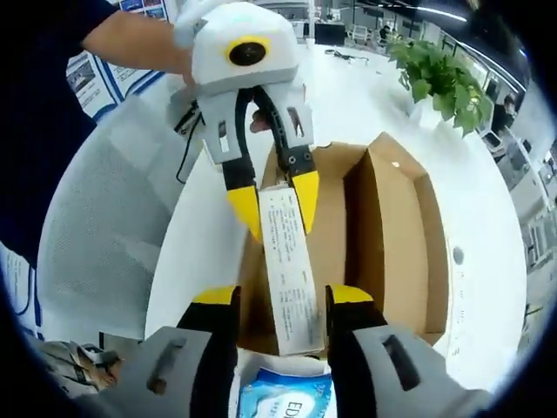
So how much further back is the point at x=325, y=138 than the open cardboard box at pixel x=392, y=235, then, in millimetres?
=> ~209 millimetres.
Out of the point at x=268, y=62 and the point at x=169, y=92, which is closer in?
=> The point at x=268, y=62.
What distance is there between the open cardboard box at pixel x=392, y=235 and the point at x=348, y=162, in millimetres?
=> ~149 millimetres.
